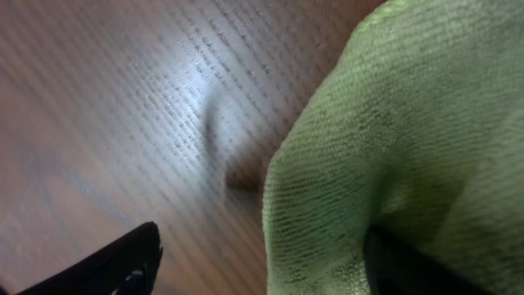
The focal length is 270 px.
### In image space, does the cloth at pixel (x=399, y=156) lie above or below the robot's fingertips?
Above.

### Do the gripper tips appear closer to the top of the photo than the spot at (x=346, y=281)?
Yes.

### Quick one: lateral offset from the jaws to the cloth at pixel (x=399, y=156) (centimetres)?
4 centimetres to the right.

